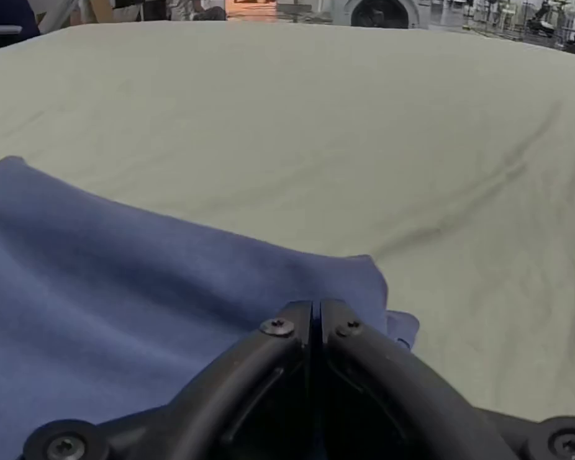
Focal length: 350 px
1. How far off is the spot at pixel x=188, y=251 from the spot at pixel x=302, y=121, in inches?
Roughly 7.3 in.
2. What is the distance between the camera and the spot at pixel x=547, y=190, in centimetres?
Approximately 21.7 cm.
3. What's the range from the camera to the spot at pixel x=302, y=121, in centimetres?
Roughly 31.6 cm.
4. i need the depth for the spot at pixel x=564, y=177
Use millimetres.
Estimated at 229 mm.
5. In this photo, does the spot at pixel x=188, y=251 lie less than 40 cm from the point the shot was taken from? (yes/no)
Yes.
